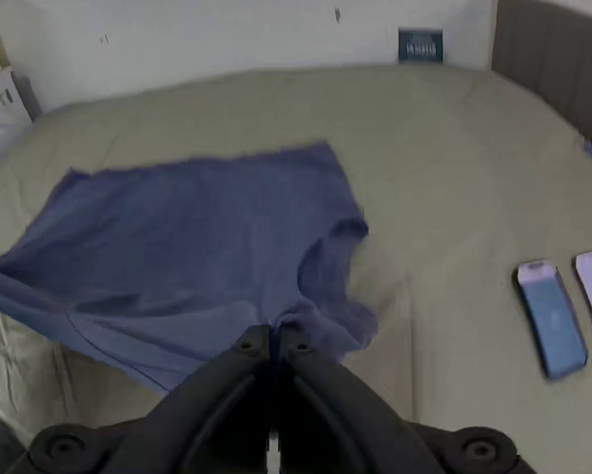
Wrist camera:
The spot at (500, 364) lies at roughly 25.2 centimetres from the camera.
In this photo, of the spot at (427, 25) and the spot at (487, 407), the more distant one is the spot at (427, 25).
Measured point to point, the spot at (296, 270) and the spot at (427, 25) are 105.0 centimetres apart.
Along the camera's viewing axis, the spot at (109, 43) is 90.1 centimetres out.
